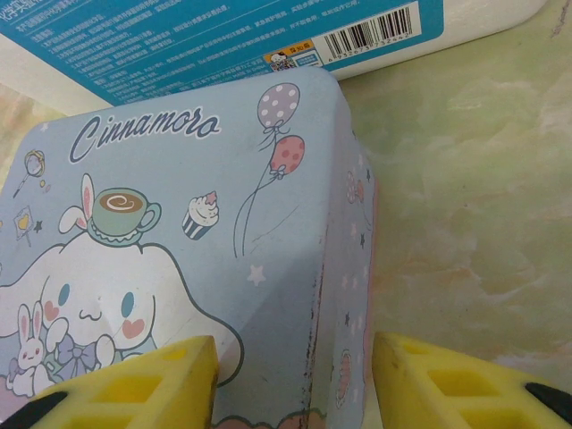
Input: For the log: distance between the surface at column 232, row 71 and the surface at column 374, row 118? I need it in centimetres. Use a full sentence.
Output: Measured in 3D, the distance from the surface at column 232, row 71 to the surface at column 374, row 118 is 7.9cm.
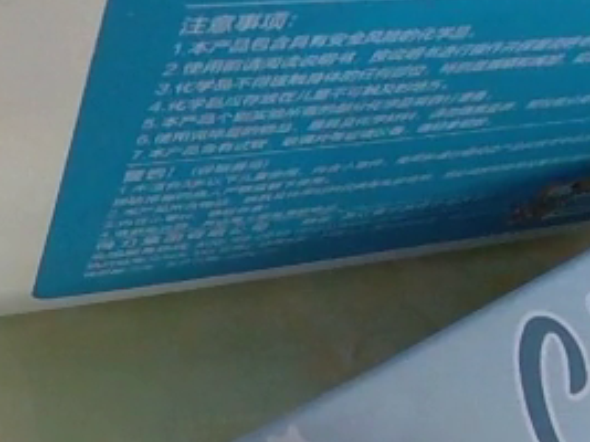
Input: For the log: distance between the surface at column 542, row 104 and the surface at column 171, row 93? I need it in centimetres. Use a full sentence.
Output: Measured in 3D, the distance from the surface at column 542, row 104 to the surface at column 171, row 93 is 6.5cm.
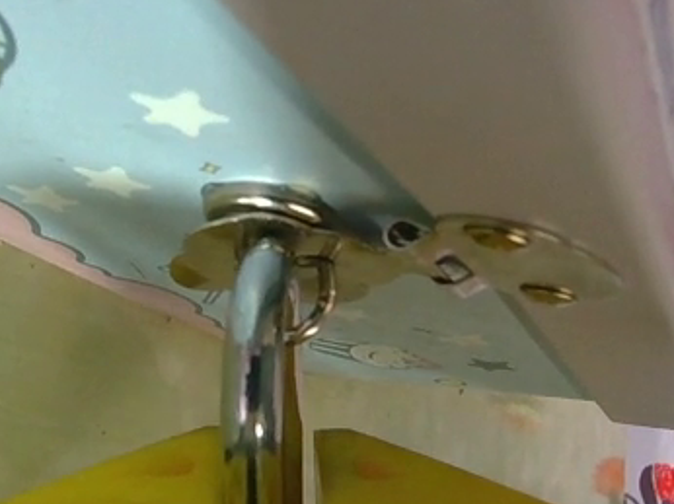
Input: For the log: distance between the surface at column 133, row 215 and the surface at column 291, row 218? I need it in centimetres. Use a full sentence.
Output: Measured in 3D, the distance from the surface at column 133, row 215 to the surface at column 291, row 218 is 2.1cm.
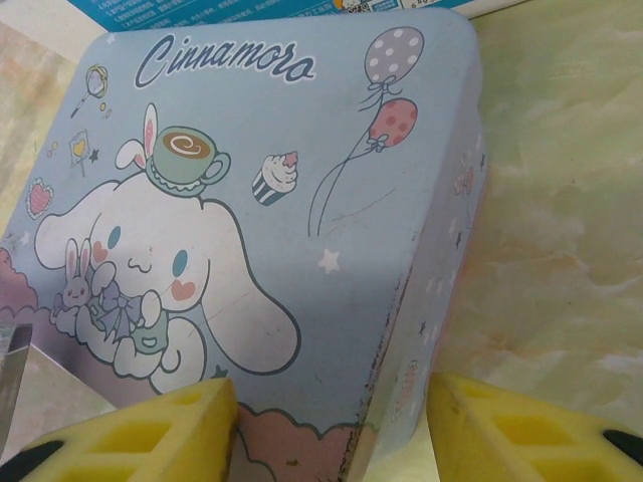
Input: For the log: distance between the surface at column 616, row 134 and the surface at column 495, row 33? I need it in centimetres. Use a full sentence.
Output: Measured in 3D, the distance from the surface at column 616, row 134 to the surface at column 495, row 33 is 6.8cm.
